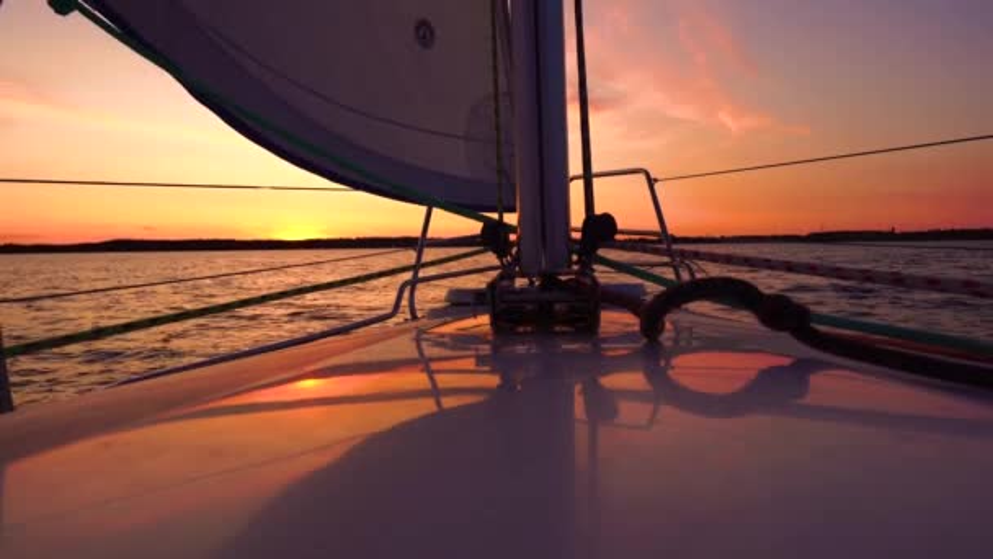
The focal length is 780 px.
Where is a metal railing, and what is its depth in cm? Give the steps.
Pixel: (654, 205)
Edges: (618, 169), (681, 280)
Span in pixels = √((681 − 618)² + (280 − 169)²) = 128 px
Actual span ≈ 60.0 cm
Distance = focal length × actual span / span in pixels = 780 × 60.0 / 128 = 365.6 cm
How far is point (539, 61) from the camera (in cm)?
307.4
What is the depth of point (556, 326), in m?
3.01
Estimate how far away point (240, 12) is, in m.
3.79
